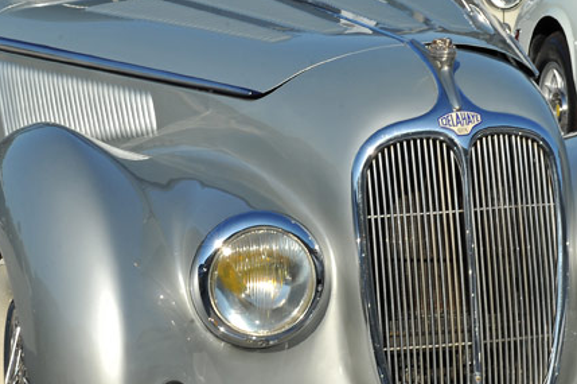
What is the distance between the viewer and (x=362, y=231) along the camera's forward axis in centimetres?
320

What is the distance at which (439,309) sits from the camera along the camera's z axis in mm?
3254

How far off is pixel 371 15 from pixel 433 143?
89cm

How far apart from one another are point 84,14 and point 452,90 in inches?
51.1

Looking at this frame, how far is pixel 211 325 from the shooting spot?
3108 mm

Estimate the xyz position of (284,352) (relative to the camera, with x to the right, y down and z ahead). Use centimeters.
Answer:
(-1, 33, 316)

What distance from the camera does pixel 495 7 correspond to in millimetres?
5408

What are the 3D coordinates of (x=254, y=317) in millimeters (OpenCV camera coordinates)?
(-70, 259, 3138)

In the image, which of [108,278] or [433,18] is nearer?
[108,278]

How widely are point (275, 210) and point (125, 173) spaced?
35 centimetres

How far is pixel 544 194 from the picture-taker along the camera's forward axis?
3.34 meters

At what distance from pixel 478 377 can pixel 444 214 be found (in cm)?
36

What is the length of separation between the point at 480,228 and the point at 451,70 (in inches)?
14.6

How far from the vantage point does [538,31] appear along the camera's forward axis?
8047 mm

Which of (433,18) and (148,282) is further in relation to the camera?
(433,18)

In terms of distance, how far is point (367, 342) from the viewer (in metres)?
3.20

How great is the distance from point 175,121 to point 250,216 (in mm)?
641

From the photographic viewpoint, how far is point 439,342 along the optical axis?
128 inches

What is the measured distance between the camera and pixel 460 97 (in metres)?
3.32

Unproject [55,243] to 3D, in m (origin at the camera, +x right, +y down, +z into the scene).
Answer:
(-0.48, 0.11, 3.16)
